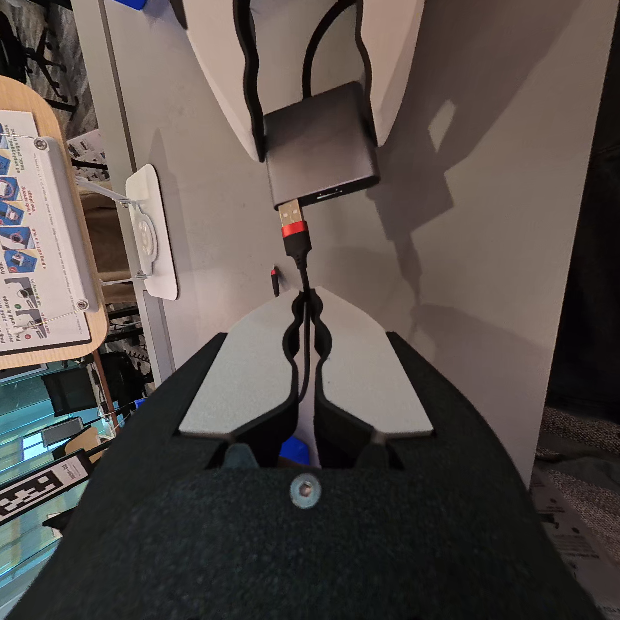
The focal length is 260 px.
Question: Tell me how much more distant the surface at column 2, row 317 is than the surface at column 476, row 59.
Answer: 0.199 metres

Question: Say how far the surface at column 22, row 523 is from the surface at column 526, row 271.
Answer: 7.172 metres

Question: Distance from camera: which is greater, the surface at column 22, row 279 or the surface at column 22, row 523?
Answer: the surface at column 22, row 523

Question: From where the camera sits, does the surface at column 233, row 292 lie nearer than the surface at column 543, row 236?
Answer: no

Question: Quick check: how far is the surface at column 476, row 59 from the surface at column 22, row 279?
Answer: 0.502 metres

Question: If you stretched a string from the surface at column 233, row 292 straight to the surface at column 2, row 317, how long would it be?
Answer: 0.297 metres

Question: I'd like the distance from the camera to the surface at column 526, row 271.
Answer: 0.139 metres

